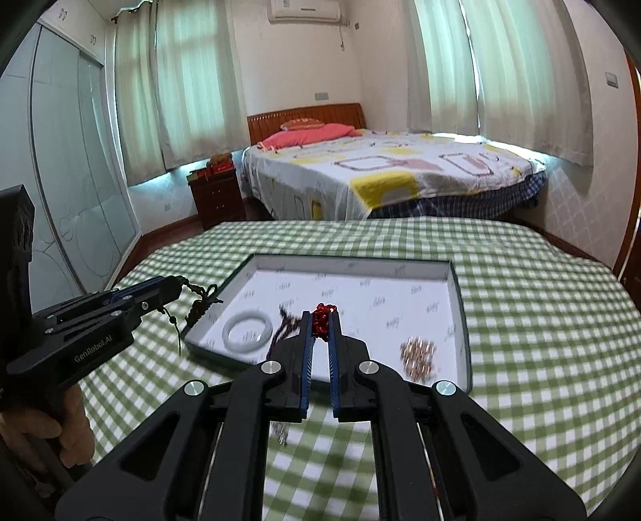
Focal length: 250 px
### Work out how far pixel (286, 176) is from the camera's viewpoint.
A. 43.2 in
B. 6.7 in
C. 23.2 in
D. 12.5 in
A

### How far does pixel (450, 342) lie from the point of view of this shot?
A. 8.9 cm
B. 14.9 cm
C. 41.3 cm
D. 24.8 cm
D

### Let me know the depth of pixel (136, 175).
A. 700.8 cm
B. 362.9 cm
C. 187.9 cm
C

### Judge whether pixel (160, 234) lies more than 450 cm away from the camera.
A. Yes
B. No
B

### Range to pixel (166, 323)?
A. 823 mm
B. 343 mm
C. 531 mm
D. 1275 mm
B

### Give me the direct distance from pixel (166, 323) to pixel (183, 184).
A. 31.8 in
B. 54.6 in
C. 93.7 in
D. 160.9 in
C

